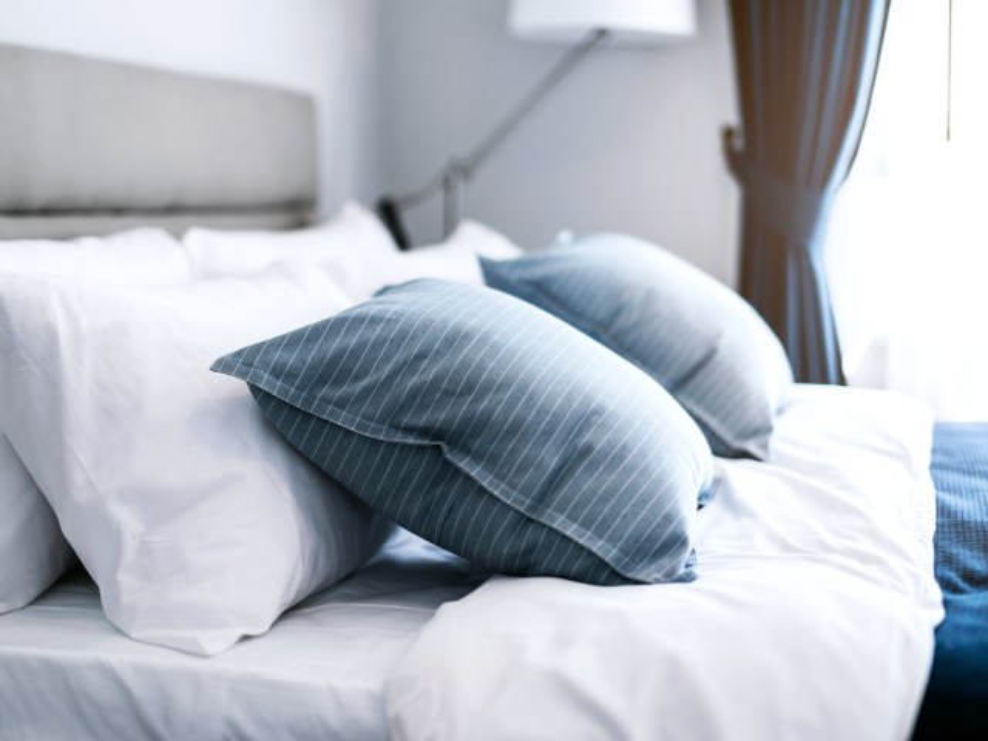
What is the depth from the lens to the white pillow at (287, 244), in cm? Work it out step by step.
Edges: (187, 256), (383, 225)
True span parallel to the image plane ≈ 34.2 cm
Apparent span = √((383 - 187)² + (256 - 225)²) = 198 px
Focal length ≈ 1130 px
Distance = focal length · true span / apparent span = 1130 · 34.2 / 198 = 195.2 cm
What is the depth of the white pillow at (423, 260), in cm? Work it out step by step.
Edges: (343, 290), (511, 241)
True span parallel to the image plane ≈ 28.7 cm
Apparent span = √((511 - 343)² + (290 - 241)²) = 175 px
Distance = focal length · true span / apparent span = 1130 · 28.7 / 175 = 185.3 cm
